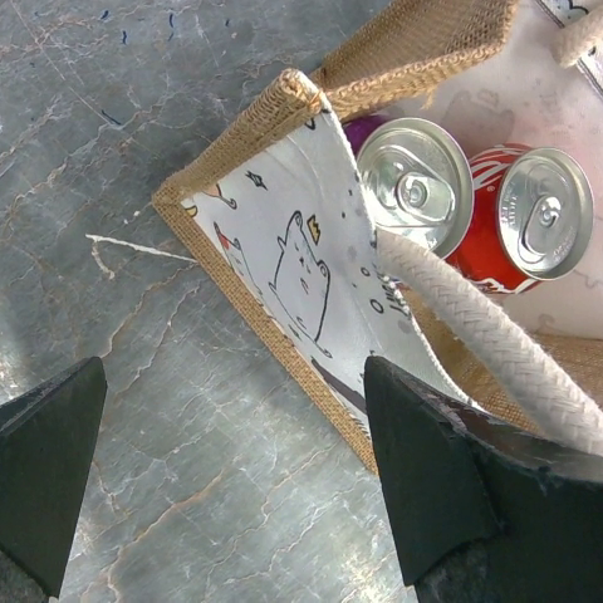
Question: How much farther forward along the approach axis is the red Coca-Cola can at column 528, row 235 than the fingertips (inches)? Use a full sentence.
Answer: The red Coca-Cola can at column 528, row 235 lies ahead of the gripper tips, along the gripper axis, by 2.4 inches.

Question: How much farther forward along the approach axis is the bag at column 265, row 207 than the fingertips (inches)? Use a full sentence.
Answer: The bag at column 265, row 207 lies ahead of the gripper tips, along the gripper axis, by 2.1 inches.

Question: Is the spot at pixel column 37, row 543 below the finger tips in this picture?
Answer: Yes.

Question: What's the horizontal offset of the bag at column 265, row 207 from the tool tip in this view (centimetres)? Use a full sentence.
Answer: The lateral move that lines the hand up with the bag at column 265, row 207 is 1.2 centimetres to the right.

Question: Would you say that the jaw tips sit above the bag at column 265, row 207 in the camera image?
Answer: No.

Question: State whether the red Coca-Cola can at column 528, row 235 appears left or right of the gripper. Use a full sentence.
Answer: To reach the red Coca-Cola can at column 528, row 235, the hand has to go right.

